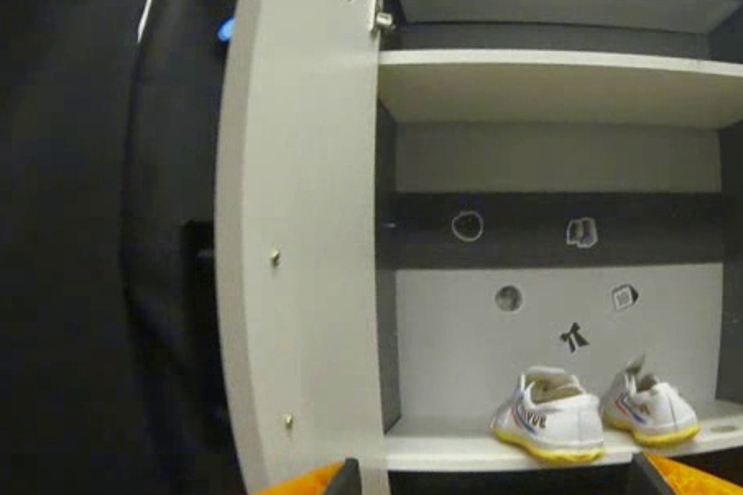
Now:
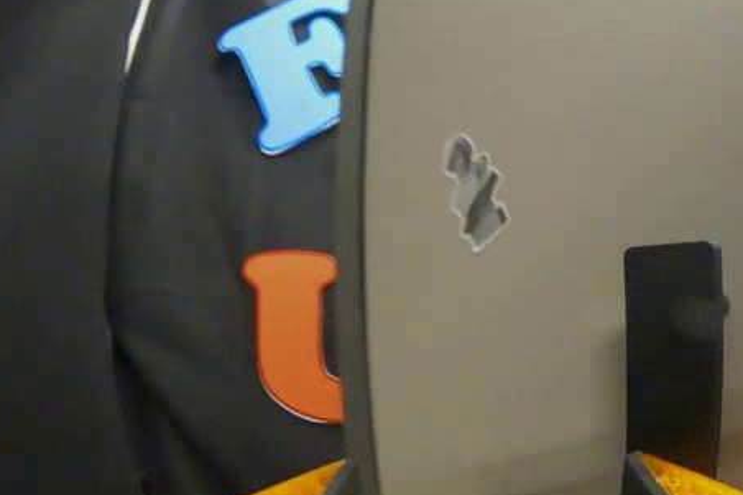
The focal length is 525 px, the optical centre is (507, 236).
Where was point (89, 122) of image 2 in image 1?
[104, 107]
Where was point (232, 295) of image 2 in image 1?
hidden
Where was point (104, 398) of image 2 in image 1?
[118, 351]
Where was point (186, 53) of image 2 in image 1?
[189, 41]
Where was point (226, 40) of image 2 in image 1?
[226, 29]
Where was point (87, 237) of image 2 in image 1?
[105, 209]
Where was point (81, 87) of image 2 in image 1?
[96, 77]
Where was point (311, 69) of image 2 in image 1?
hidden
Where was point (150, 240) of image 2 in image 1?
[159, 211]
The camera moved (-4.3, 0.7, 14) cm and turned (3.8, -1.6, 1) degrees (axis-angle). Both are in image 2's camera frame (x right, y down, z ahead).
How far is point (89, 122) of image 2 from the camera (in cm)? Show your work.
In image 1: (104, 107)
Lens distortion: too large to triangulate
Depth ≈ 71.9 cm
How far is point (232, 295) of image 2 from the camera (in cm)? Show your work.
In image 1: hidden, so can't triangulate
Depth ≈ 84.3 cm
